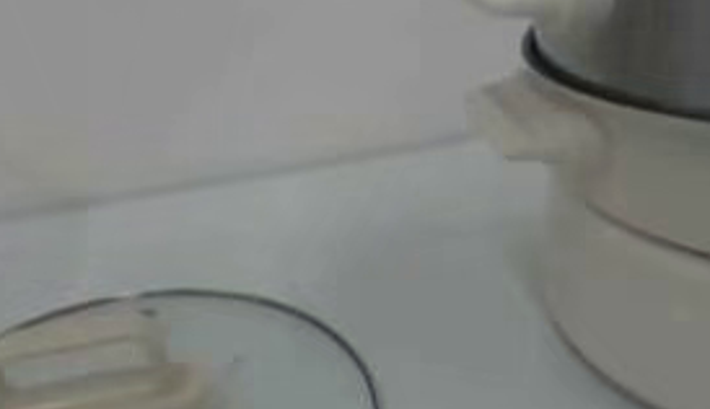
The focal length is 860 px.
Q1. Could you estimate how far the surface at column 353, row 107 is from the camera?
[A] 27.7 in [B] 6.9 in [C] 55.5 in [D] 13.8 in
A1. [A]

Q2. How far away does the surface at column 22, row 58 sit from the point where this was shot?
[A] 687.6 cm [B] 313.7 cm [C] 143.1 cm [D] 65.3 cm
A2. [D]

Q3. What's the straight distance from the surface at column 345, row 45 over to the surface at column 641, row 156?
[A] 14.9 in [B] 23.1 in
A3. [A]

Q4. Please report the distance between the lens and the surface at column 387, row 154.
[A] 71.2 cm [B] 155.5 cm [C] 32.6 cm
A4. [A]

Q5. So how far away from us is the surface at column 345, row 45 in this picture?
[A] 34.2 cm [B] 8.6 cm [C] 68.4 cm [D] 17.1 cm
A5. [C]

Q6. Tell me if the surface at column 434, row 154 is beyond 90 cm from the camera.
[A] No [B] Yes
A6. [A]

